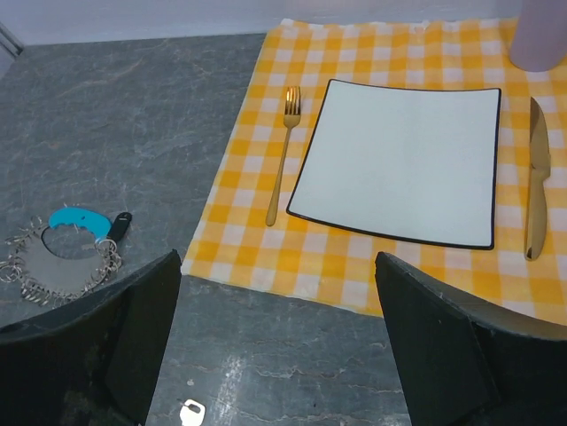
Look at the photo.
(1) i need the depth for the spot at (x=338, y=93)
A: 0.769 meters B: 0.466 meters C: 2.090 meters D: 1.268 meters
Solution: B
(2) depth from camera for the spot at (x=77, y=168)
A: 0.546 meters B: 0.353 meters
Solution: A
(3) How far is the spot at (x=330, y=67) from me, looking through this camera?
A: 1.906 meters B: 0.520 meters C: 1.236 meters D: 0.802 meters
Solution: B
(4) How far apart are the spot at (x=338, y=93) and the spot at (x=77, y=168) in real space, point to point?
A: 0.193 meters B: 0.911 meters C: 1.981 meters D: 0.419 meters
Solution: D
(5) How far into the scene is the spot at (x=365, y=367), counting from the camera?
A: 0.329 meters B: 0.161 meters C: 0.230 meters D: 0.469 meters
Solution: A
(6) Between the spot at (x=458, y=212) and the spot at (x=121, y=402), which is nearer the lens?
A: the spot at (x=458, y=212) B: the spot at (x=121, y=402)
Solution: B
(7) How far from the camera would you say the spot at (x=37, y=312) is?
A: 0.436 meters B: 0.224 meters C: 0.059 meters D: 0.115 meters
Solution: A
